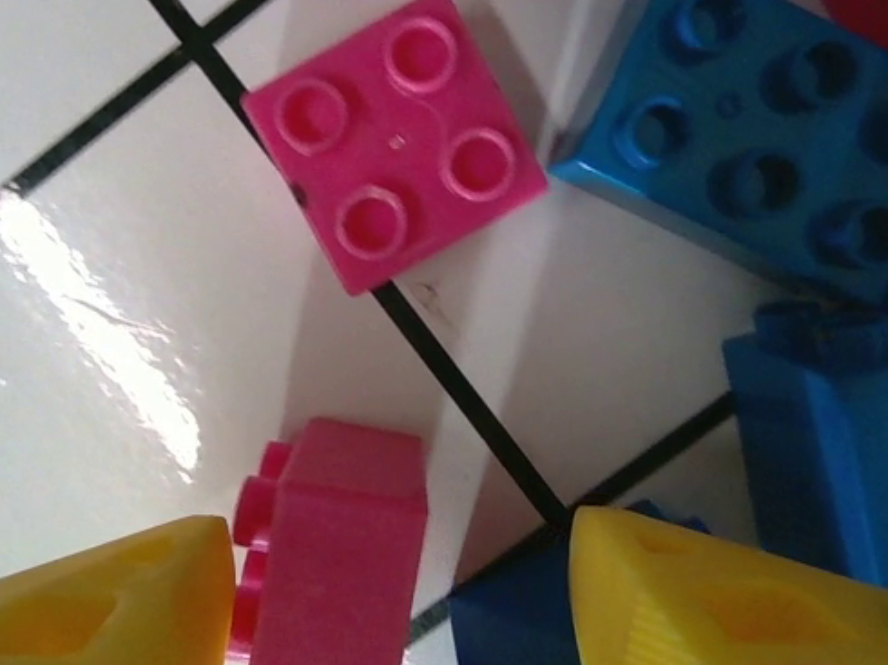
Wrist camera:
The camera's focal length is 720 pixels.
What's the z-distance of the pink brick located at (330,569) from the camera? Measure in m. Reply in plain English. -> The pink brick located at (330,569) has a depth from the camera of 0.089 m.
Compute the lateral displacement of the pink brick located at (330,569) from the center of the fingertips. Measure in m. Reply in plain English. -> Laterally, the pink brick located at (330,569) lies away from the gripper tips by 0.009 m to the left.
